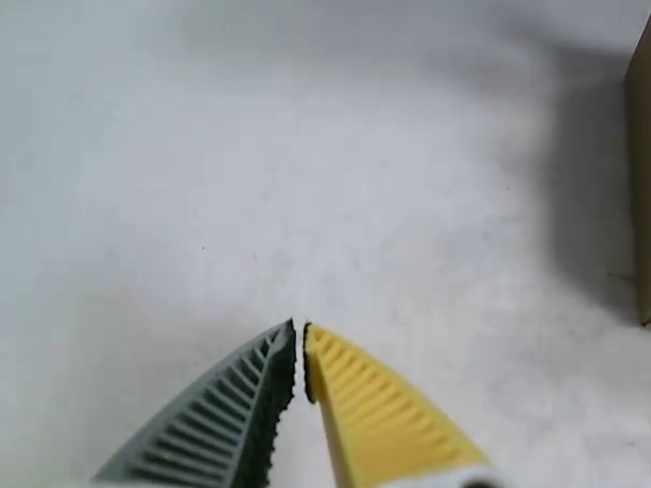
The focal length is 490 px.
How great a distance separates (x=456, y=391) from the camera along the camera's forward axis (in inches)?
6.87

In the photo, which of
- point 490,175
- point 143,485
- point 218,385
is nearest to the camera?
point 143,485

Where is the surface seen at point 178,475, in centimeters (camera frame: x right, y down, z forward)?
(-2.4, 3.8, 8.0)

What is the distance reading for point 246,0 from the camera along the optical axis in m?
0.309

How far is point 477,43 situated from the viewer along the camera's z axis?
0.263 meters

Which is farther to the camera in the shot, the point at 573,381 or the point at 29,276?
the point at 29,276

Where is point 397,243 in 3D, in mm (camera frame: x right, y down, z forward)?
(31, 0, 208)

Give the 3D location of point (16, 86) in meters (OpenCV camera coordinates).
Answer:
(-0.185, -0.094, 0.293)

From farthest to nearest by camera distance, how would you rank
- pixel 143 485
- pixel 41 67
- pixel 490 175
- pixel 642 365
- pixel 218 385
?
1. pixel 41 67
2. pixel 490 175
3. pixel 642 365
4. pixel 218 385
5. pixel 143 485

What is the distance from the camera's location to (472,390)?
174 mm

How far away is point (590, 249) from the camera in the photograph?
0.642 feet

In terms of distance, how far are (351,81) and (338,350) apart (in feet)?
0.600

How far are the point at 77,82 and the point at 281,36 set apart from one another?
4.84 inches

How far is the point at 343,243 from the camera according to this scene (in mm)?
211

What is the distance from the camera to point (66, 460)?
0.179 metres

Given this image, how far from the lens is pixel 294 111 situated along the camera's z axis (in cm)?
25.5

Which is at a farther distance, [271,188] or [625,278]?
[271,188]

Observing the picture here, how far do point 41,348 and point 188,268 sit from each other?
0.067 meters

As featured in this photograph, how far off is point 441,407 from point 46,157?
0.232 m

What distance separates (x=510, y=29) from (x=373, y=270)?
0.536 feet

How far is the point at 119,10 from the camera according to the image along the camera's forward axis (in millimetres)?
321

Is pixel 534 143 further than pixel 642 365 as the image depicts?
Yes

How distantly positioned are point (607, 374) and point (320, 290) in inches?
4.27
